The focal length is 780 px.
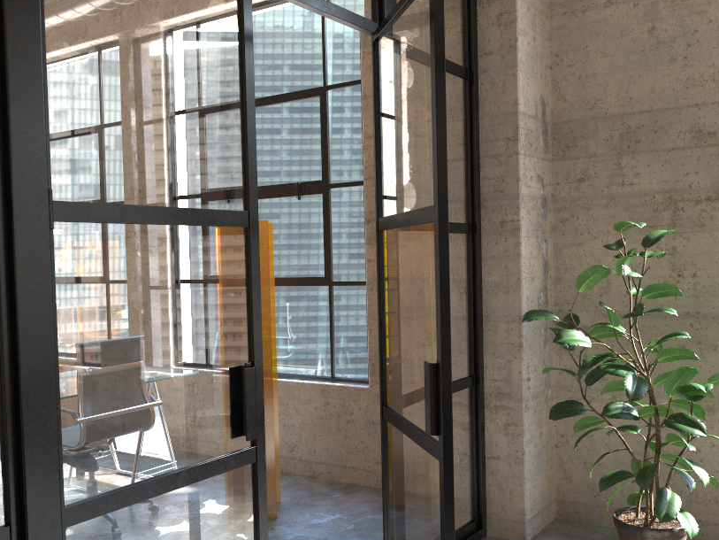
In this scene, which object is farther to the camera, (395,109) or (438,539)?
(395,109)

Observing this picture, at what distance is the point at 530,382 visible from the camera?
154 inches

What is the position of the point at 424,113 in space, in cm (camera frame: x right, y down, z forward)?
(21, -50, 256)

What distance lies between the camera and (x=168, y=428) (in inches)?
86.5

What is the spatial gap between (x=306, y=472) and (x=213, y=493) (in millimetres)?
2852

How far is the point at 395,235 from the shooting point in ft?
9.66

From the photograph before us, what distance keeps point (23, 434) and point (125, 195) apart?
0.67 meters

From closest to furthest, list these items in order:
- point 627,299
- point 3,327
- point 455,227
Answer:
point 3,327, point 455,227, point 627,299

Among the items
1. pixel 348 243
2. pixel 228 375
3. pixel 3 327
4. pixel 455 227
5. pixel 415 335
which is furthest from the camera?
pixel 348 243

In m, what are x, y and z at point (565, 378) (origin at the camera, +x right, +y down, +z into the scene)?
(1.09, 0.57, 4.18)

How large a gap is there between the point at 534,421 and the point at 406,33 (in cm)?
212

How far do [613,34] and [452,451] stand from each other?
2.55m

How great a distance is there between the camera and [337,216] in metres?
5.03

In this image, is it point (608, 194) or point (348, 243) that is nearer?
point (608, 194)

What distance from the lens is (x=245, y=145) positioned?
250cm

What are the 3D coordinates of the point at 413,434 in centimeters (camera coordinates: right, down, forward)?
(19, 58, 275)

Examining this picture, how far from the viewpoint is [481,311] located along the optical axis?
394 cm

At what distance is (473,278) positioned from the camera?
392 cm

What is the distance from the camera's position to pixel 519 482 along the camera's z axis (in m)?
3.87

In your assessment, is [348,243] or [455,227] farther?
[348,243]

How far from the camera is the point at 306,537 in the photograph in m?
3.97

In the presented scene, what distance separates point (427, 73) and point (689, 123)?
189 cm

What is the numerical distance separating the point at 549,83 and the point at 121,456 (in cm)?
307
